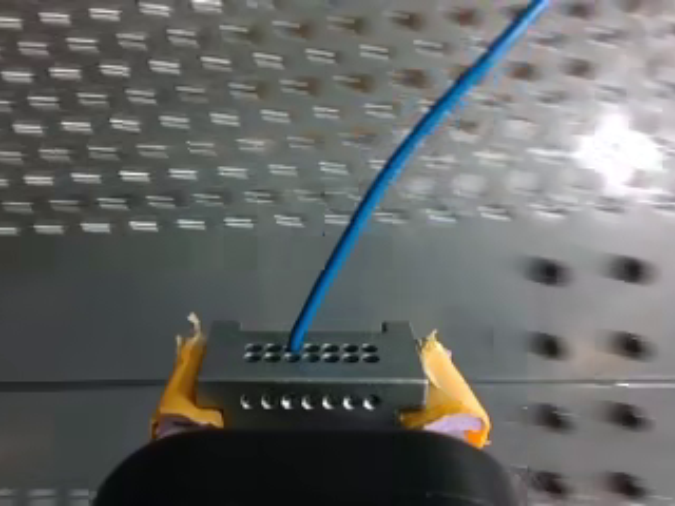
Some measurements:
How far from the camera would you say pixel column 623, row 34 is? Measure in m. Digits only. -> 0.234
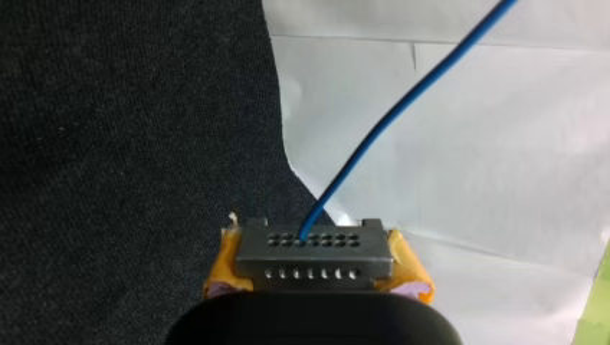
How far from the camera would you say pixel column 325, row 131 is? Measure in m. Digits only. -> 0.511
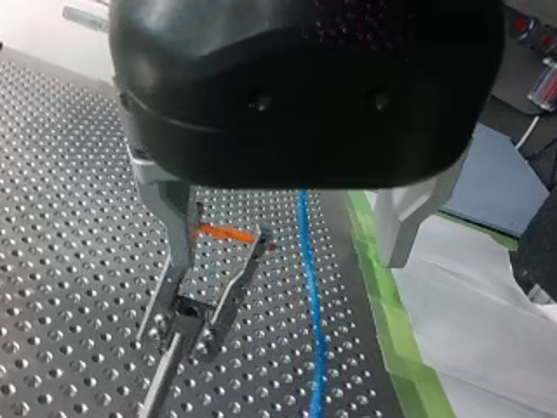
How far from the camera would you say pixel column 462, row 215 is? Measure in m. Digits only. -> 0.920
